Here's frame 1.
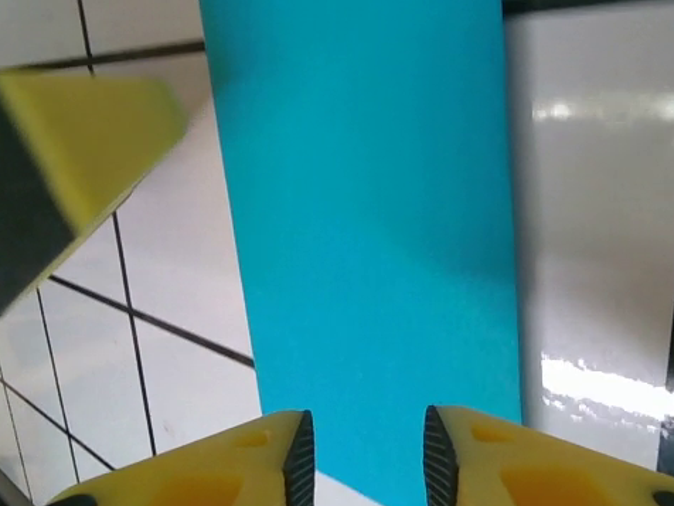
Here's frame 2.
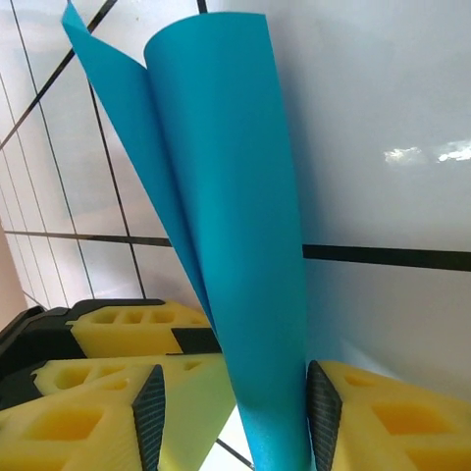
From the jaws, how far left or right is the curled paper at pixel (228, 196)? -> Approximately 0.2 cm to the left.
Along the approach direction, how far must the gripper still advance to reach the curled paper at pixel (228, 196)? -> Approx. 1.2 cm.
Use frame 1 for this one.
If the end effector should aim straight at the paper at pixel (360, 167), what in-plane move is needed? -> You'd go 0.2 cm to the left and 2.5 cm up.
